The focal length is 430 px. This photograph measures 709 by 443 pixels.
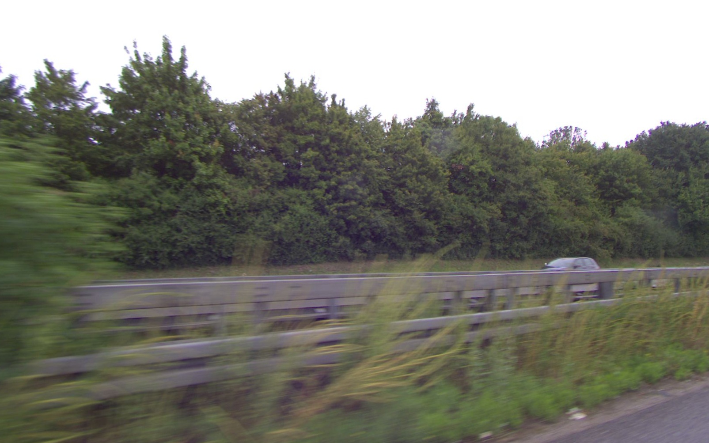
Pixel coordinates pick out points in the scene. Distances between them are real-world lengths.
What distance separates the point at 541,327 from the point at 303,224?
24612mm

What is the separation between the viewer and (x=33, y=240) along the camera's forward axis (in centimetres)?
291

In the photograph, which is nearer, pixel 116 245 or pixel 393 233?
pixel 116 245

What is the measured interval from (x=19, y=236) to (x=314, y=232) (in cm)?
2698

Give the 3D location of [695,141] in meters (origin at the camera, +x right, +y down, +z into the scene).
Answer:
(47.81, -10.69, 64.42)

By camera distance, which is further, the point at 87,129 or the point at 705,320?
the point at 87,129

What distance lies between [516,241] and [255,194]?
26.1 m

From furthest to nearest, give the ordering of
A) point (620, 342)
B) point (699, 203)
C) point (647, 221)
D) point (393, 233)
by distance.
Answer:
point (699, 203), point (647, 221), point (393, 233), point (620, 342)

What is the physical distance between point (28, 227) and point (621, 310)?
20.7ft

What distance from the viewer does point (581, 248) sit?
47170 mm

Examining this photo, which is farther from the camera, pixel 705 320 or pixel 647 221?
pixel 647 221

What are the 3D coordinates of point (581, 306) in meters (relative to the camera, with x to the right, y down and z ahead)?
(2.87, 1.04, 5.62)

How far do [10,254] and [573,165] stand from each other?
5735cm

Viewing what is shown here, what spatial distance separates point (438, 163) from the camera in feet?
119

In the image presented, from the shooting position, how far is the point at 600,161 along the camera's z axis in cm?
5676

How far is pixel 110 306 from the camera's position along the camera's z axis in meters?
2.98

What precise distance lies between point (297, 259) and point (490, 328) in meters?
24.9

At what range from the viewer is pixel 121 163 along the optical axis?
942 inches

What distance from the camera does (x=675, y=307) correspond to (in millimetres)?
6469

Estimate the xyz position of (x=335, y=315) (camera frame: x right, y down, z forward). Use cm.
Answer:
(-24, 110, 524)

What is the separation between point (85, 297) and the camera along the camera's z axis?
115 inches

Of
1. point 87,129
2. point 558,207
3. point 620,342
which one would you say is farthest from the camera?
point 558,207

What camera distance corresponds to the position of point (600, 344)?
17.1 feet
